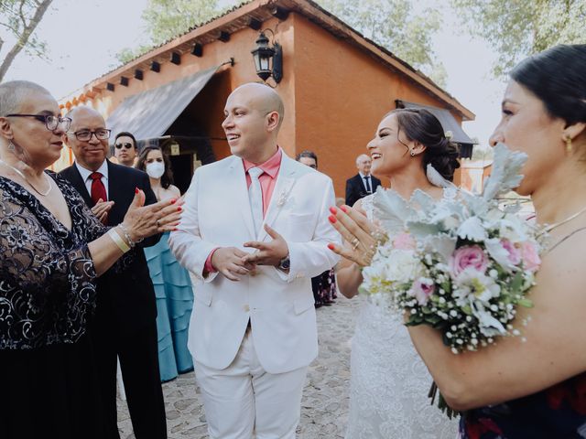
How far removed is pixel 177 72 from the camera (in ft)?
36.6

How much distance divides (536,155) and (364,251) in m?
0.67

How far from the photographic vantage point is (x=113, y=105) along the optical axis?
14016mm

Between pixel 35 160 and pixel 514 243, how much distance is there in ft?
7.04

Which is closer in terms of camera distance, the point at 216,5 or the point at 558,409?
the point at 558,409

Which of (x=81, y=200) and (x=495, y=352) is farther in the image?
(x=81, y=200)

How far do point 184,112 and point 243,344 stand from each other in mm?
9823

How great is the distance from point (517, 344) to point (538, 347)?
5cm

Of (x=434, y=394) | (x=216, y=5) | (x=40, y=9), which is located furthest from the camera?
(x=216, y=5)

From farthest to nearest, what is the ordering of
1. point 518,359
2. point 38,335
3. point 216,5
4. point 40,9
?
point 216,5 → point 40,9 → point 38,335 → point 518,359

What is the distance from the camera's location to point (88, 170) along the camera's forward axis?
2.93 metres

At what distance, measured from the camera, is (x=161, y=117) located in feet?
31.9

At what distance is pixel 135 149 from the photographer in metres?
4.78

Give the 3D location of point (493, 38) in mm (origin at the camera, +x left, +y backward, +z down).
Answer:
(-7659, -15320, -6891)

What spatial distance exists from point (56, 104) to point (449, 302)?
7.01 feet

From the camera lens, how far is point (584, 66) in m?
1.19

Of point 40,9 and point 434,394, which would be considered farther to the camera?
point 40,9

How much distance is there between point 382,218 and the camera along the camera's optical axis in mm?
1197

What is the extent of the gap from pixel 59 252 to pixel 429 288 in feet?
5.29

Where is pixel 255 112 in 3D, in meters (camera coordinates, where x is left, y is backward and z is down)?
(0.23, -2.41, -0.64)

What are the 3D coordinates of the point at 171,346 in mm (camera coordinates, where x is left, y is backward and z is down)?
(1279, -4238, 1337)

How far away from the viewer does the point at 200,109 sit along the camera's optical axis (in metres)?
10.9

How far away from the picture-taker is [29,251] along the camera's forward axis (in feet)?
5.56
